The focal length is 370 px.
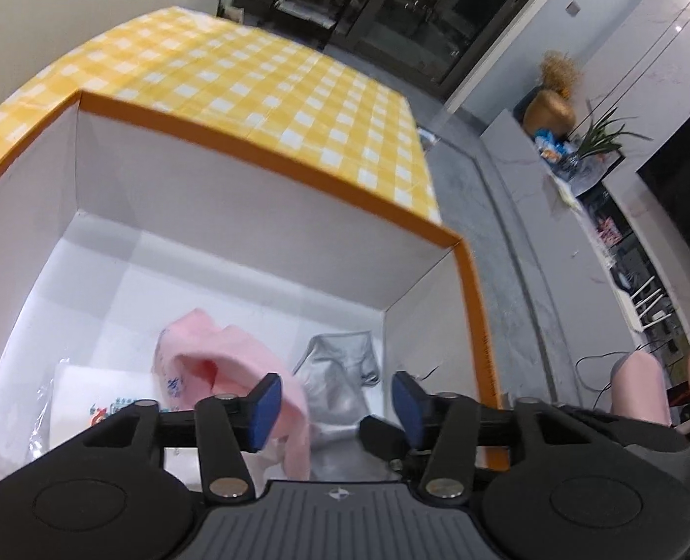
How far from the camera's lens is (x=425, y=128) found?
1.91 m

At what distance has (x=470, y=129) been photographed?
235.6 cm

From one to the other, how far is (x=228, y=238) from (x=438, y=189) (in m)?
1.38

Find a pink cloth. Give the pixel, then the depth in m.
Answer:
[233,354], 0.179 m

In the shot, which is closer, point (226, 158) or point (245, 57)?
point (226, 158)

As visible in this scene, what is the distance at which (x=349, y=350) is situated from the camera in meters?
0.28

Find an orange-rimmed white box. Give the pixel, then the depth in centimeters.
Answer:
(268, 157), 21.7 centimeters

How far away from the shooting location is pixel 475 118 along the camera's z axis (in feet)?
7.91

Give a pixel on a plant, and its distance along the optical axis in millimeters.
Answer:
(603, 137), 1522 millimeters

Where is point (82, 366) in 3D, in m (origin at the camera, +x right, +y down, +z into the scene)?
(-0.158, 0.051, 0.176)

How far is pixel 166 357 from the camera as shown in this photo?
178 mm

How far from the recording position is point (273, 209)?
24.7cm

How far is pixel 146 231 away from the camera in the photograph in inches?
10.31

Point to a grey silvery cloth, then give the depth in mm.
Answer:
(342,378), 253 mm

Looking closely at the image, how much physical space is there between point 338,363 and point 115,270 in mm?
182

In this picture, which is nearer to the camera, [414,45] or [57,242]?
[57,242]

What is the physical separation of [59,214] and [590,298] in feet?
5.42

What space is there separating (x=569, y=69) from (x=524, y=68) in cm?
38.1

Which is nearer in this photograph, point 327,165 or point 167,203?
point 167,203

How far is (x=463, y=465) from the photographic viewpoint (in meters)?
0.06

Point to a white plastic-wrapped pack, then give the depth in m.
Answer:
[95,398], 0.168 m

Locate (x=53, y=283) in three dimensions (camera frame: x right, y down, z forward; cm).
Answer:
(-20.7, 0.0, 20.2)
